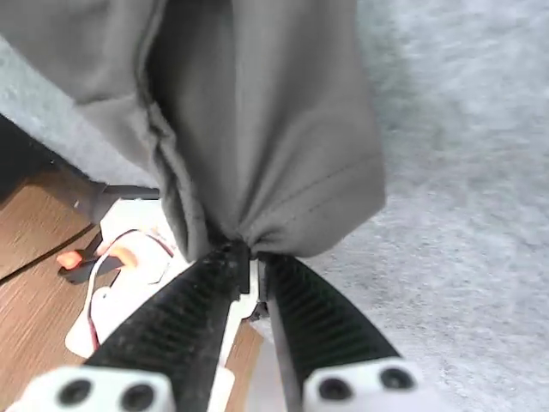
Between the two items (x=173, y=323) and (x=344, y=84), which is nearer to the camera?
(x=173, y=323)

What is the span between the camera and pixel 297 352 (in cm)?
8.9

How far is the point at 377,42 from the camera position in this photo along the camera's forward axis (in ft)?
0.390

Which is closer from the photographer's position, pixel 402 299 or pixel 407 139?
pixel 407 139

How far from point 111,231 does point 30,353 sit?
60.6 centimetres

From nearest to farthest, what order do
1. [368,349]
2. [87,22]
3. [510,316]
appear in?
[368,349], [87,22], [510,316]

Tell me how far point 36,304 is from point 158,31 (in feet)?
2.314

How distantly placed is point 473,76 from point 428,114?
0.058ft

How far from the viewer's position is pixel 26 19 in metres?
0.137

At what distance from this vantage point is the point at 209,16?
12.1 cm

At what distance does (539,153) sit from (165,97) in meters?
0.131

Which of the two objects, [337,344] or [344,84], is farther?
[344,84]

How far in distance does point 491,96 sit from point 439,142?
2.2 centimetres

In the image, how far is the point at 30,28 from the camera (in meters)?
0.140

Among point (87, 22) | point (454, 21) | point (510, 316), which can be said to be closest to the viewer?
point (454, 21)

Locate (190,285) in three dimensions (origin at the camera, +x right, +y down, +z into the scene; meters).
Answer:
(-0.022, 0.023, 0.108)

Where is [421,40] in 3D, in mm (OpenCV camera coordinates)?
(45, -47, 115)

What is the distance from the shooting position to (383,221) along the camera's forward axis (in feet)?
0.571

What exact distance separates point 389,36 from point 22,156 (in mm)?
187

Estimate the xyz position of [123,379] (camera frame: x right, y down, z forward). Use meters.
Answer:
(-0.027, 0.034, 0.074)

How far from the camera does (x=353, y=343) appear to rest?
8.9 cm

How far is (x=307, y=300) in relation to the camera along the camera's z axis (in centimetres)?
10.6

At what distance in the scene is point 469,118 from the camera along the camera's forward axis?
12.8 cm
